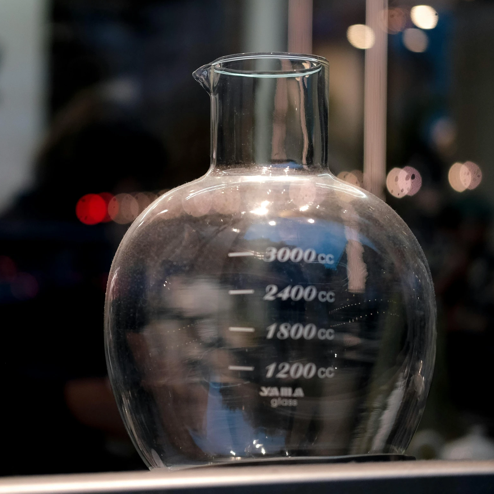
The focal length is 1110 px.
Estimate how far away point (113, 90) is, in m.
0.920
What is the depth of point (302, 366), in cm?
58.6
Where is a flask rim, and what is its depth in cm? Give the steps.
Pixel: (268, 72)
Opposite edges: (193, 72), (328, 62)
Size in pixels = √((328 - 193)² + (72 - 62)²) = 135 px
Real size ≈ 8.0 cm
Depth = focal length × real size / size in pixels = 1110 × 8.0 / 135 = 65.8 cm
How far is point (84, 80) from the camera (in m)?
0.915
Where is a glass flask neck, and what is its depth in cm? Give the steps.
Pixel: (267, 112)
Opposite edges: (193, 72), (327, 143)
Size in pixels = √((327 - 193)² + (143 - 72)²) = 152 px
Real size ≈ 9.0 cm
Depth = focal length × real size / size in pixels = 1110 × 9.0 / 152 = 65.7 cm
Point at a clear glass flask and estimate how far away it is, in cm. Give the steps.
Pixel: (269, 292)
Opposite edges: (269, 53), (269, 459)
Size in pixels = 459 - 53 = 406 px
Real size ≈ 22.2 cm
Depth = focal length × real size / size in pixels = 1110 × 22.2 / 406 = 60.7 cm
